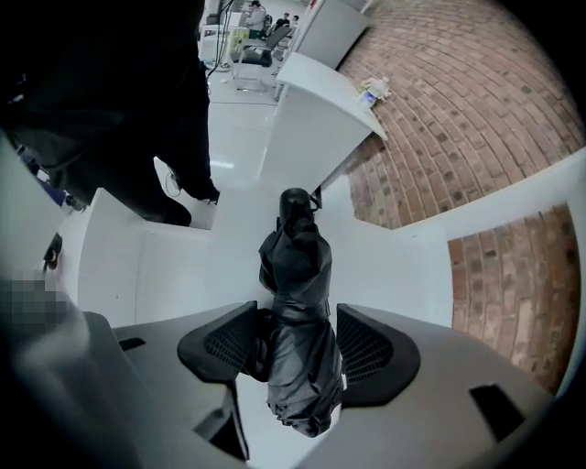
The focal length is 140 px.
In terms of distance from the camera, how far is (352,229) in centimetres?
24.1

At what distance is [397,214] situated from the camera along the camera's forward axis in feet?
1.822

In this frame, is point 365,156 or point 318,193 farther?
point 318,193

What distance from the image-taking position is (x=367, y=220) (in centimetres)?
73.9

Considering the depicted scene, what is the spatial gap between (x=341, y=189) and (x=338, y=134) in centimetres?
40.7

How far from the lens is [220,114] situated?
3.520ft

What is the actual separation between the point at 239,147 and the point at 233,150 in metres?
0.059

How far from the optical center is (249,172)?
105.4cm

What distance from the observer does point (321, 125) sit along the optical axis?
1.855 ft

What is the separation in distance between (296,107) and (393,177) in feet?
1.858

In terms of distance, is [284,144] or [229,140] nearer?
[284,144]

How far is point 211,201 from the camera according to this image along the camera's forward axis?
0.809 metres

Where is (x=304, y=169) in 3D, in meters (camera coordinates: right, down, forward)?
(0.074, -0.439, 0.883)

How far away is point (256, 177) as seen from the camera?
1.061m

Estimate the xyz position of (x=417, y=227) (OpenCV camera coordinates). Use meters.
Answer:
(0.261, -0.015, 0.235)

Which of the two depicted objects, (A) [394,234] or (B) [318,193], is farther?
(B) [318,193]

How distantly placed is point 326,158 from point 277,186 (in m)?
0.446

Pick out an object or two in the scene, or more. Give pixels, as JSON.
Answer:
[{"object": "black folded umbrella", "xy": [298, 302]}]
